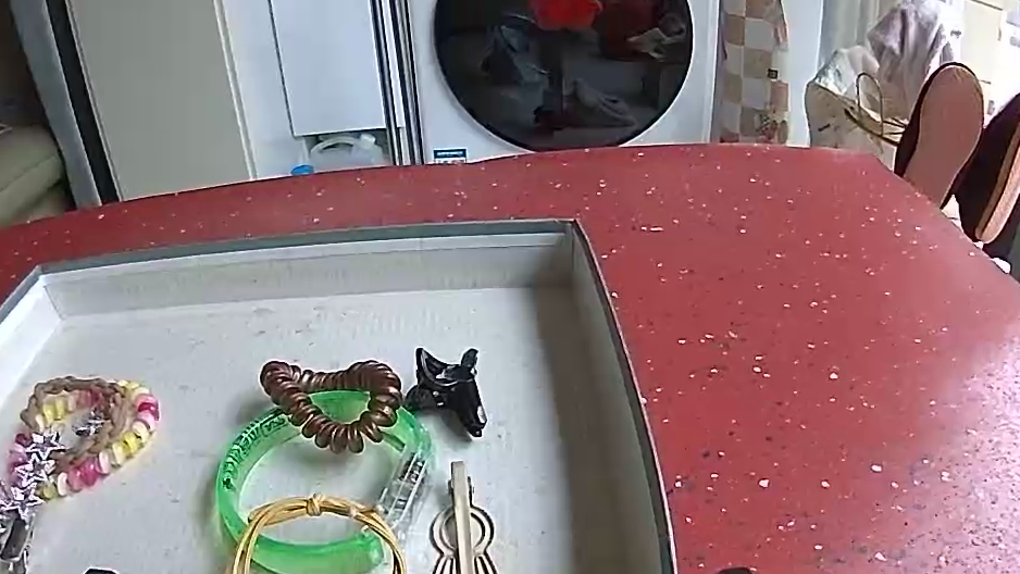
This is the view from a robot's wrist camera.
To put the brown spiral hair coil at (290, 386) where the shallow white tray at (562, 465) is, should it go right or left in the photo?
[1] right
[2] left
1
Is the brown spiral hair coil more than 0.09 m wide?
[1] No
[2] Yes
1
